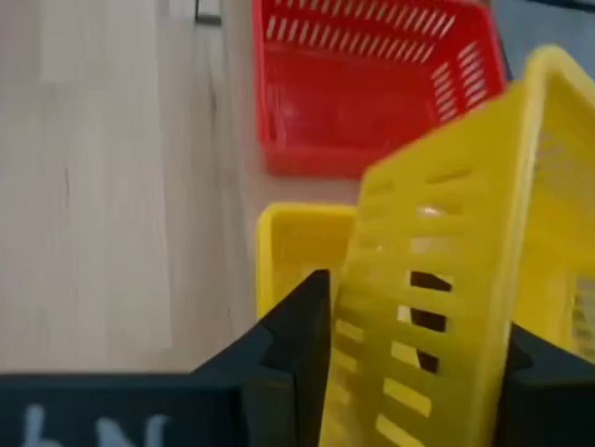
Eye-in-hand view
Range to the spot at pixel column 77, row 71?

36.3 cm

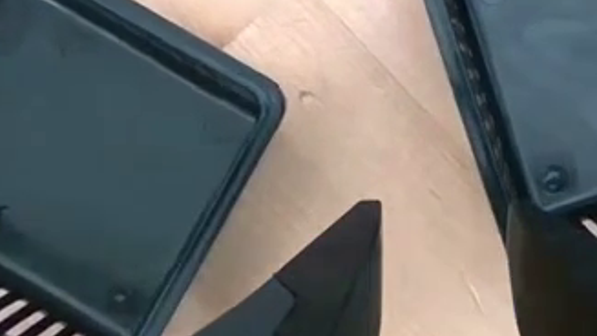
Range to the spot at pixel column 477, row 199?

17.4 cm

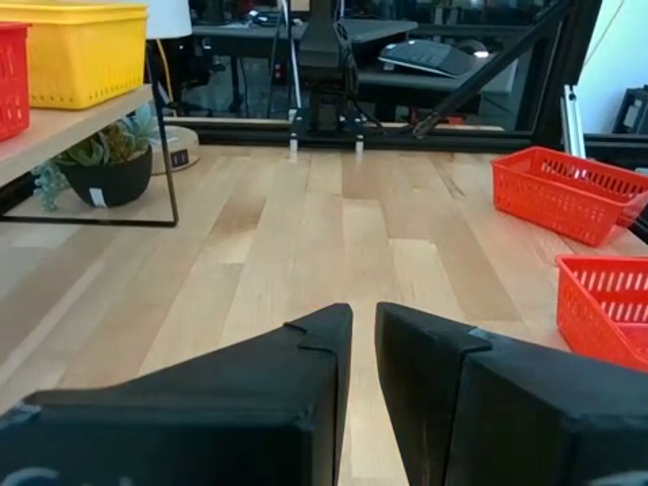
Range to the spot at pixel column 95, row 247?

44.9 cm

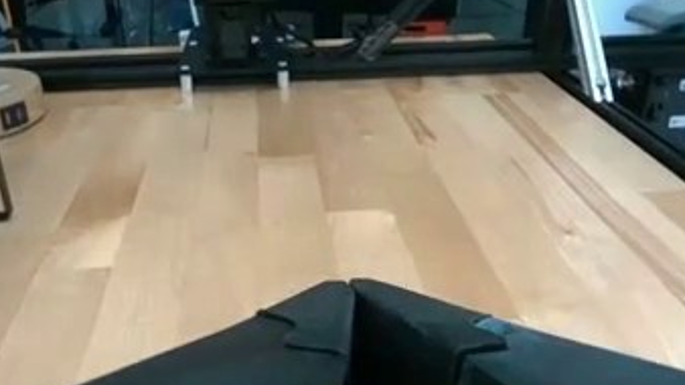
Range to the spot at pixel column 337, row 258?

43.3 cm

